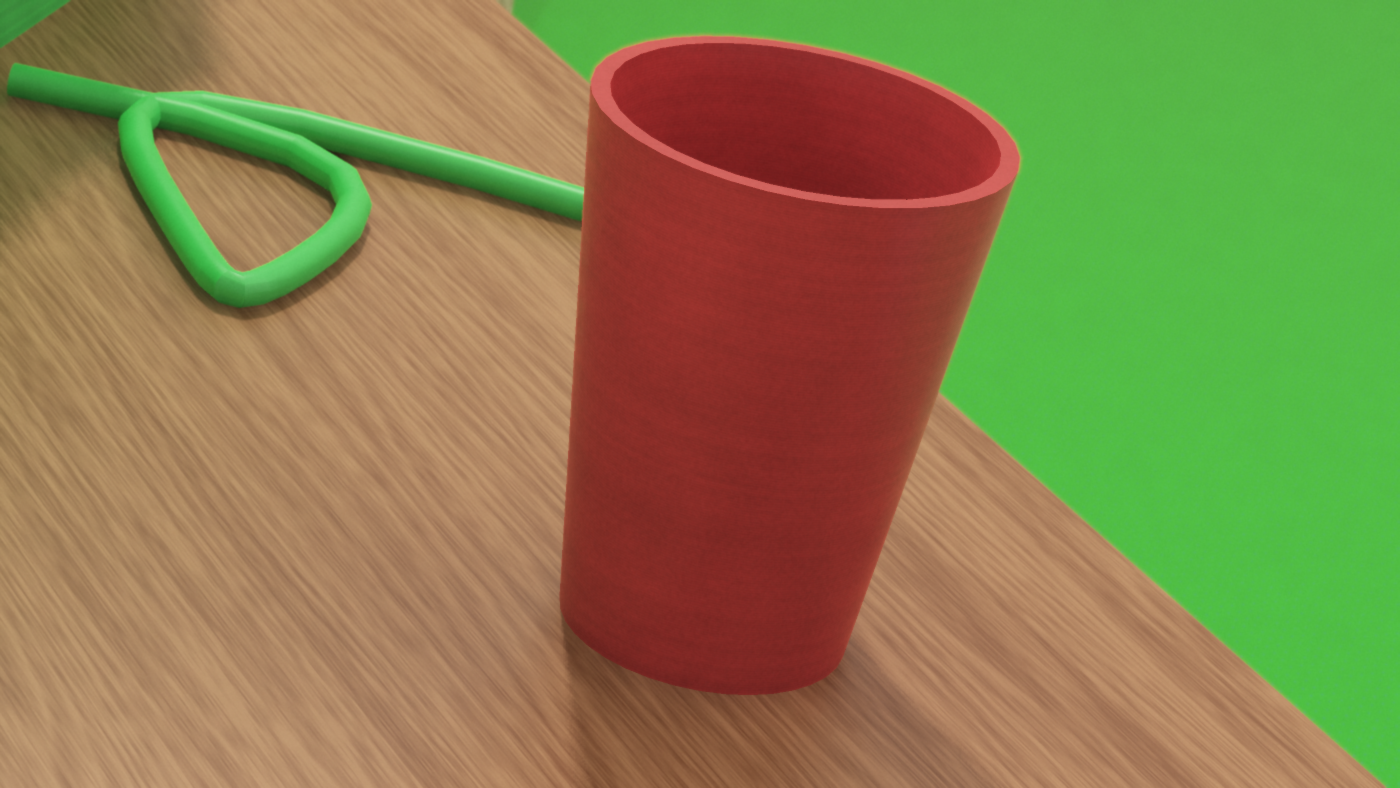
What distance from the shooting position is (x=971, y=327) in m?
2.817

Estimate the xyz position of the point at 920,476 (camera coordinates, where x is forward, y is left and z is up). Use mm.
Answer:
(735, -39, -14)

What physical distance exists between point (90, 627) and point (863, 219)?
0.133 meters

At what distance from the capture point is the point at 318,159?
802mm

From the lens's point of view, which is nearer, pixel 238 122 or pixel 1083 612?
pixel 1083 612

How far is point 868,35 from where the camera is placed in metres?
3.319

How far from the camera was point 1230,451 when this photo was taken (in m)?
2.709

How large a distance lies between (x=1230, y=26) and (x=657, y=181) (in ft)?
9.652

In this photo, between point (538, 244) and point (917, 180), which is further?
point (538, 244)

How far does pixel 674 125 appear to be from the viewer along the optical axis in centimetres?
65.9

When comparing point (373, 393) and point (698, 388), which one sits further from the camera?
point (373, 393)

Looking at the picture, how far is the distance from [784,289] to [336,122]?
0.227 meters

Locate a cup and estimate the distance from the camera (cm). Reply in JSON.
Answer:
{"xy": [759, 345], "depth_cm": 61.7}

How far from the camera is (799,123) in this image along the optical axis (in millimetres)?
665

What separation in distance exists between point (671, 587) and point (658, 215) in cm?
6.2

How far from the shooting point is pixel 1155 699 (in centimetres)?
67.5

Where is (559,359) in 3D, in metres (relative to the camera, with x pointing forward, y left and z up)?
(0.752, 0.025, 0.006)

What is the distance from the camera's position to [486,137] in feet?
2.769
